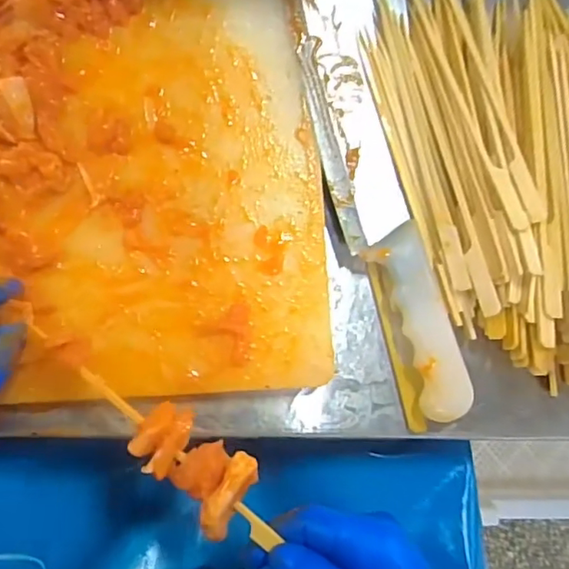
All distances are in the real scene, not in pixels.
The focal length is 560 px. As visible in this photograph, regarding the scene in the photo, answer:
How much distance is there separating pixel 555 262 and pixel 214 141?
217 mm

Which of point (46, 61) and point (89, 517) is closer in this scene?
point (46, 61)

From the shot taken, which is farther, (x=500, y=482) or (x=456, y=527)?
(x=500, y=482)

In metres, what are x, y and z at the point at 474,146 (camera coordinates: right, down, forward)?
(0.120, -0.087, 0.362)

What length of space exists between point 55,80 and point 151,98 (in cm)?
5.6

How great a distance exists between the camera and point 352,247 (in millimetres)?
342

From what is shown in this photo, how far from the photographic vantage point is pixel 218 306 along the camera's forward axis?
32.0 cm

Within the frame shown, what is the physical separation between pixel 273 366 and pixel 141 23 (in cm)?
22.3

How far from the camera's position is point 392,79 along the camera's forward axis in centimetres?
36.9

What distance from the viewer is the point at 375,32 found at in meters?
0.372

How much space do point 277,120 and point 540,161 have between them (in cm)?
16.5

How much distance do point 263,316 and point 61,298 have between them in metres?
0.115

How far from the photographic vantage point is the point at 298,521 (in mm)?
291

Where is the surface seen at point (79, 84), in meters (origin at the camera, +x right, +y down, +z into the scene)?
(-0.122, -0.119, 0.325)

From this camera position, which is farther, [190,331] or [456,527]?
[456,527]

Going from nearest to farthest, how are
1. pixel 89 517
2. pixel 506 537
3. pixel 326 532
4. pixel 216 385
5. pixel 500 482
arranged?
pixel 326 532
pixel 216 385
pixel 89 517
pixel 500 482
pixel 506 537

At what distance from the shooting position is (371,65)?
36.6 centimetres

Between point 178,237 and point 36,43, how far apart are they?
14.1 cm

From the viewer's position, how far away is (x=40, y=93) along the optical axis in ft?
1.041

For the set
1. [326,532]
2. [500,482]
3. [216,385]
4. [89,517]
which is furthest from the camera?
[500,482]

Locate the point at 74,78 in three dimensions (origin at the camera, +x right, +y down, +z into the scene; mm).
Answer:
(-124, -122, 324)

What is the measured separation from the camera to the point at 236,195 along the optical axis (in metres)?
0.333

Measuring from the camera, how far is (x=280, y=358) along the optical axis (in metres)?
0.322
